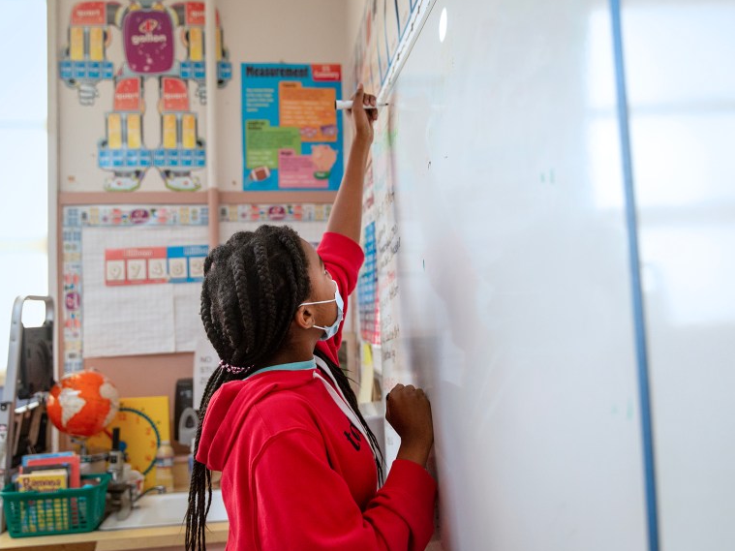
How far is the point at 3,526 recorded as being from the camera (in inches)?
72.1

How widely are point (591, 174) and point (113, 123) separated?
235 centimetres

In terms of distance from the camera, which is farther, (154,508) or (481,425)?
(154,508)

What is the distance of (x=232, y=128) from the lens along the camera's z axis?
8.18 ft

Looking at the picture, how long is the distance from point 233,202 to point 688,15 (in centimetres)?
224

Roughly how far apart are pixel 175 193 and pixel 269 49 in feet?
2.24

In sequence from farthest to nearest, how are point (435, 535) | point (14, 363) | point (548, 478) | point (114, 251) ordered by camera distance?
1. point (114, 251)
2. point (14, 363)
3. point (435, 535)
4. point (548, 478)

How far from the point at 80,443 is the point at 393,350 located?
61.5 inches

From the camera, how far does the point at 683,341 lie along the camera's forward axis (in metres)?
0.36

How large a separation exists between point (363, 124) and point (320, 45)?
1.53 metres

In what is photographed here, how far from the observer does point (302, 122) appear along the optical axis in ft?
8.27

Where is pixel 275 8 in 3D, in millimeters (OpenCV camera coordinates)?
(-367, -1067, 2536)

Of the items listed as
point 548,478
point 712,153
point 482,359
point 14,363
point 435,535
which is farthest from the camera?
point 14,363

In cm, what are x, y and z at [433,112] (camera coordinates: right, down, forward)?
(9, -22, 86)

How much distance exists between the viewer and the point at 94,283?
2405mm

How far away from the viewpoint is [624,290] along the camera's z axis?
0.41 metres

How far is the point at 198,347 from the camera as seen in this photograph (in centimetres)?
241

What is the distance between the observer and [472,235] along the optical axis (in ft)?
2.35

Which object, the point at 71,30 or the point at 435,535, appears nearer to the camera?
the point at 435,535

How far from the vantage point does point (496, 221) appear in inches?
25.2

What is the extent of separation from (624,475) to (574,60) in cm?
29

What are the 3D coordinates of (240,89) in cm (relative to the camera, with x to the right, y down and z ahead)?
(-50, -73, 250)

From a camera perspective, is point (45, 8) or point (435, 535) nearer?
point (435, 535)
